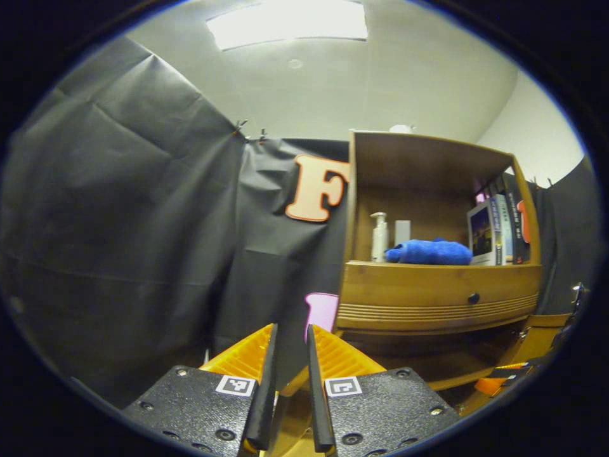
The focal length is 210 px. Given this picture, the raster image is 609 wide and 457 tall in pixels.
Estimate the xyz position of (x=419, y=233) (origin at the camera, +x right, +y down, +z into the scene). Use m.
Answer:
(0.428, 0.022, 0.669)

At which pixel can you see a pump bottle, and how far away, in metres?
(379, 236), 0.583 metres

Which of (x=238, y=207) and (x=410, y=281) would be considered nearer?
(x=410, y=281)

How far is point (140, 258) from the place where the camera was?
354 mm

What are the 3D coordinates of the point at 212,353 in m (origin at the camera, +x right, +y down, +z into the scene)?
(-0.313, 0.494, 0.525)

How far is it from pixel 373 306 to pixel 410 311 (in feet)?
0.25

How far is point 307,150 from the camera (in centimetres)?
89.7

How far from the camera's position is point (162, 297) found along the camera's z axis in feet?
1.29

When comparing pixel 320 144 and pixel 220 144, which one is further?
pixel 320 144

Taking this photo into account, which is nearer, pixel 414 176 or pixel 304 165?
pixel 414 176

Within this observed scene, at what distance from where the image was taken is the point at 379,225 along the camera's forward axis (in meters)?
0.59

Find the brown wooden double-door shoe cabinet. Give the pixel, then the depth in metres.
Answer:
(436, 298), 0.302 metres

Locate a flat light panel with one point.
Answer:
(287, 24)

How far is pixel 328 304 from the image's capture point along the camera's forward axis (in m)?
0.66

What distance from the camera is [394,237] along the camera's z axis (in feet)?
2.25

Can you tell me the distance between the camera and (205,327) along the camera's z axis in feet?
1.73

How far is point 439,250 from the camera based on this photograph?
0.35 m

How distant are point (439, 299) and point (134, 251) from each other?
2.136 ft

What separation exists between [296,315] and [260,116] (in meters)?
1.11

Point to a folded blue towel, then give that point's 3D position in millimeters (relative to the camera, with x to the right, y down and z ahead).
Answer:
[429,252], at (255, 54, 355)

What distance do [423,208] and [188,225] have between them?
811mm
